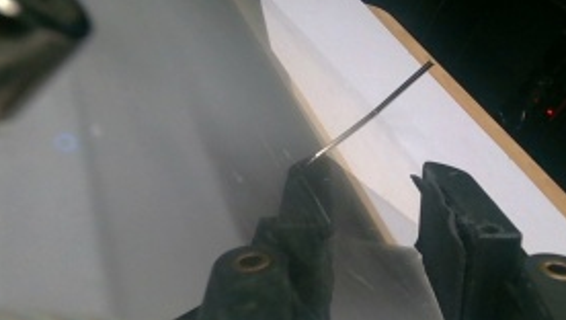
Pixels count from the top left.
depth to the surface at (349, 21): 55 centimeters
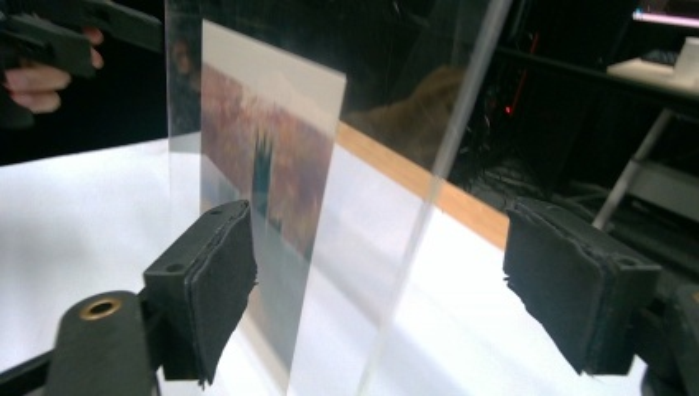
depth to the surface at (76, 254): 37 centimeters
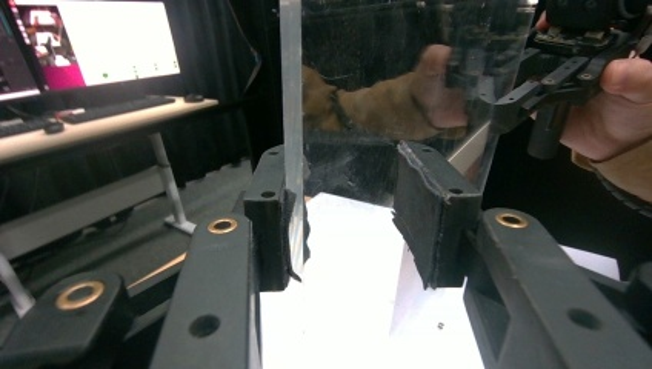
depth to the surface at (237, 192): 236 centimeters
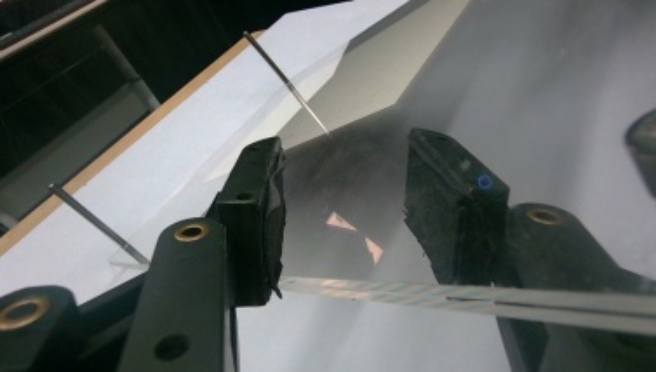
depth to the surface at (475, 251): 8 centimeters
